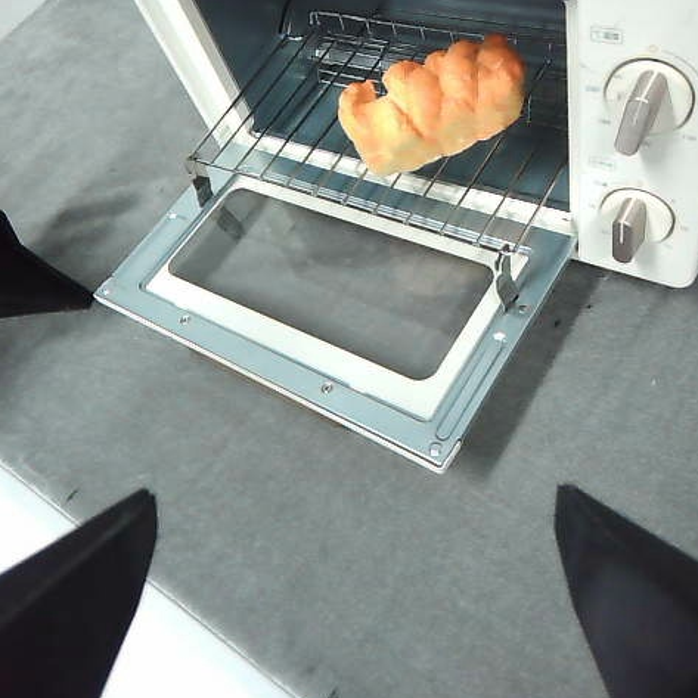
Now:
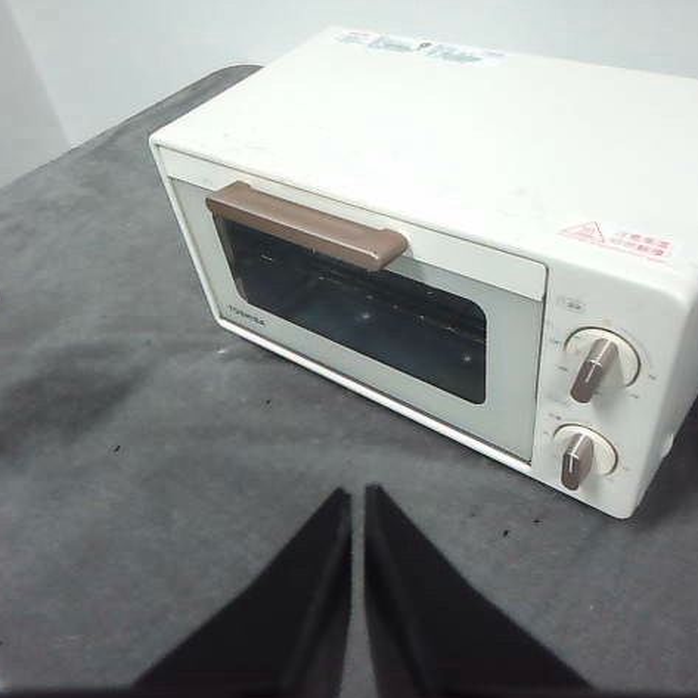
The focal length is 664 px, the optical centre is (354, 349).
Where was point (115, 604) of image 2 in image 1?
[176, 442]
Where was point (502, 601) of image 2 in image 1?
[557, 389]
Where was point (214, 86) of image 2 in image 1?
out of view
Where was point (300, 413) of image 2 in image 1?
[328, 237]
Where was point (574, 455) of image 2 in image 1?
[625, 222]
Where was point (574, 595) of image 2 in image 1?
[634, 373]
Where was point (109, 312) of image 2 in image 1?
[118, 164]
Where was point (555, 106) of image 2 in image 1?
out of view
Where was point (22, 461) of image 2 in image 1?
[63, 324]
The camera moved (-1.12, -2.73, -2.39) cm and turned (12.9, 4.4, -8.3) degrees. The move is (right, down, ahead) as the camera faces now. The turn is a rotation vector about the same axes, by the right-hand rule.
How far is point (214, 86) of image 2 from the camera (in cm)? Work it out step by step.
Match in image 1: out of view, so can't triangulate
Estimated depth ≈ 102.8 cm
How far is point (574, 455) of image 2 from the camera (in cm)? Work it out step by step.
Match in image 1: (625, 222)
Lens distortion: small
Without the rotation = (625, 222) rotated by (-12.9, -4.4, 8.3) degrees = (569, 409)
Disparity in y = 409 − 455 = -46 px
Pixels from centre = 409 − 349 = 60 px
Depth = (focal length × move down − pixels from centre × move ahead) / disparity = (664 × (-2.73) − 60 × (-2.39)) / (-46) = (-1812.72 − (-143.4)) / (-46) = -1669.32 / (-46) = 36.3 cm
